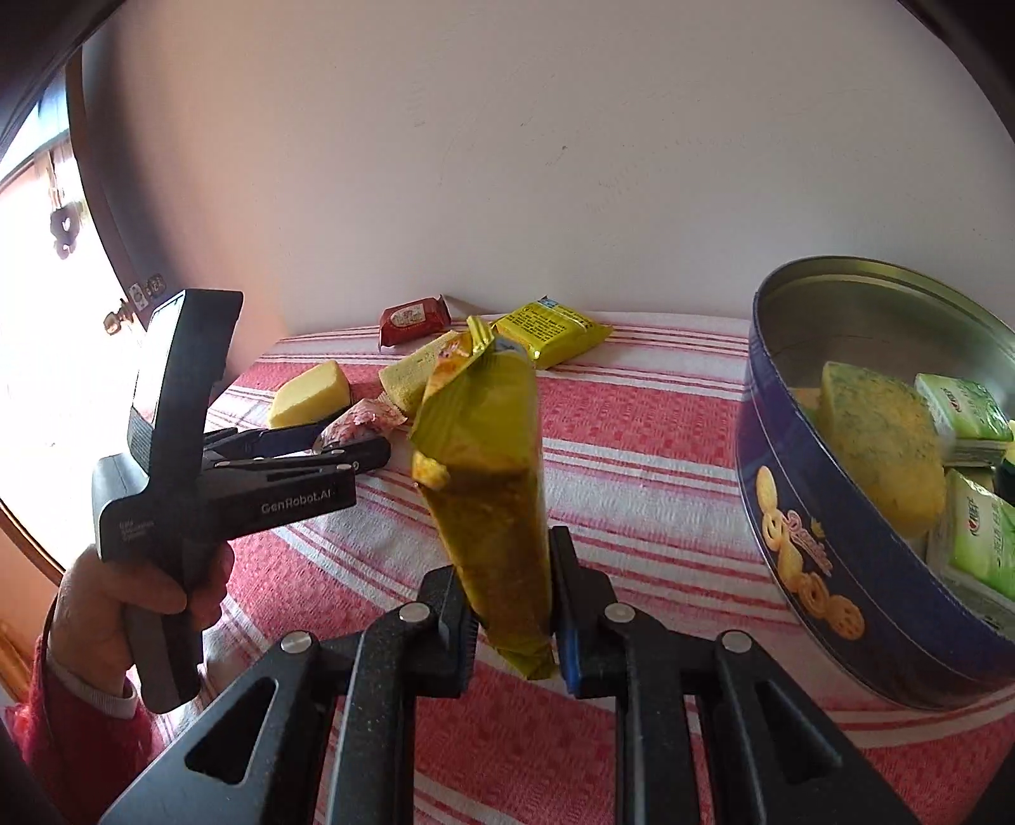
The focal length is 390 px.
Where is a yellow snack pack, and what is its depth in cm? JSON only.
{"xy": [477, 465], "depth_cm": 5.6}
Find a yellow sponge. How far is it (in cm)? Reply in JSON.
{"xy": [318, 391], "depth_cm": 27.1}
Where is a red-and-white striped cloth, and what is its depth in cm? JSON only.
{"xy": [639, 416], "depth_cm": 20.8}
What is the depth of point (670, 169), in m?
0.209
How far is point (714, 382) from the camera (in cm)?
21.1
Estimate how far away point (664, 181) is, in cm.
21.7
